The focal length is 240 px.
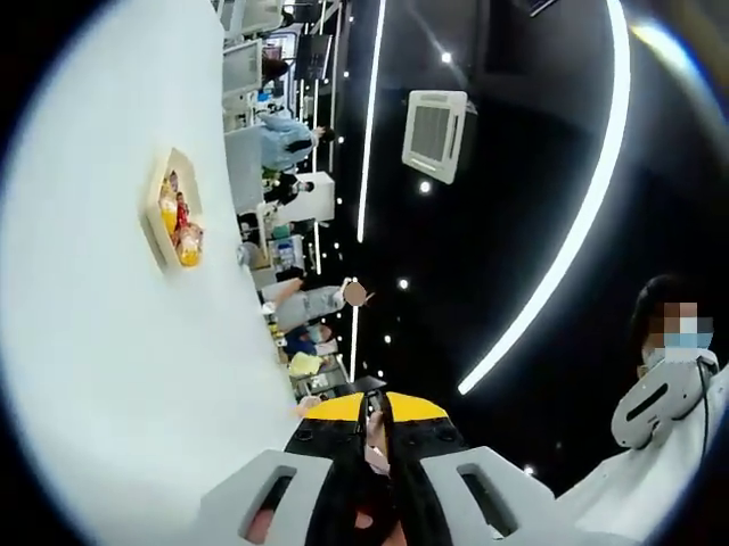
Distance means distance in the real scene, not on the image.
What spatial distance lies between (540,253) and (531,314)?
0.530 meters

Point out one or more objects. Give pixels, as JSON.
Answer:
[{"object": "white table", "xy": [103, 387]}, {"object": "thin pale strip", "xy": [374, 453]}]

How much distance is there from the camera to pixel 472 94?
65.53 inches

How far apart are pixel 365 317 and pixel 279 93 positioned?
6.575 m

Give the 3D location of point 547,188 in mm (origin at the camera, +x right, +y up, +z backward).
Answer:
(1404, 738, -1436)

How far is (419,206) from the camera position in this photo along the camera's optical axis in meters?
2.970

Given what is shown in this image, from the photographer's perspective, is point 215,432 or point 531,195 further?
point 531,195

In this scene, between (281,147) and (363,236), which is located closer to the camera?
(281,147)

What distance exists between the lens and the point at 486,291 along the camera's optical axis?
2.346 meters

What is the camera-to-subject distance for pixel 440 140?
2025 mm

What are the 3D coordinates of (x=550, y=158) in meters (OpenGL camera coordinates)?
(1.395, 0.949, -1.301)

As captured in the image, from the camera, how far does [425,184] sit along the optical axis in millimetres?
2750

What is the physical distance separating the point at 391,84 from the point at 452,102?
60.11 inches

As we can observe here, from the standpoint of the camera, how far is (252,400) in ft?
1.813

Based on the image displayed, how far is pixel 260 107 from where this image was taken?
4416 millimetres

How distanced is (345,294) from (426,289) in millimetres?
1864

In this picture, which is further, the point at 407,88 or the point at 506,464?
the point at 407,88

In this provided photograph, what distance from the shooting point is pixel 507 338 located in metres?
1.902
